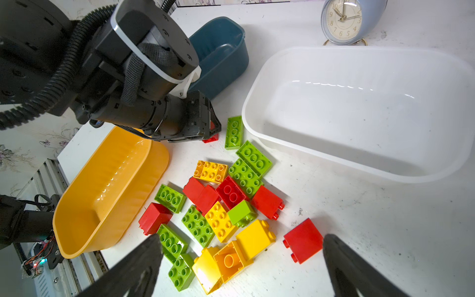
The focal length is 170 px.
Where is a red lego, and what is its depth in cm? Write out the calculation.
Location: (304, 239)
Endpoints: (291, 250), (318, 231)
Apparent span = √((318 − 291)² + (250 − 231)²) = 33 px
Actual span ≈ 3.8 cm
Depth = focal length × actual span / apparent span = 170 × 3.8 / 33 = 19.6 cm
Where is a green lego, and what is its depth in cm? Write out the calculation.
Location: (195, 222)
Endpoints: (186, 211), (210, 241)
Apparent span = √((210 − 186)² + (241 − 211)²) = 38 px
Actual span ≈ 6.5 cm
Depth = focal length × actual span / apparent span = 170 × 6.5 / 38 = 29.1 cm
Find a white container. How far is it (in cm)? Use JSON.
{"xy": [375, 108], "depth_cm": 25.2}
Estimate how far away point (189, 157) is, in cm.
35.3
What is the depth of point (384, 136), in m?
0.233
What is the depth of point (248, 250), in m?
0.213
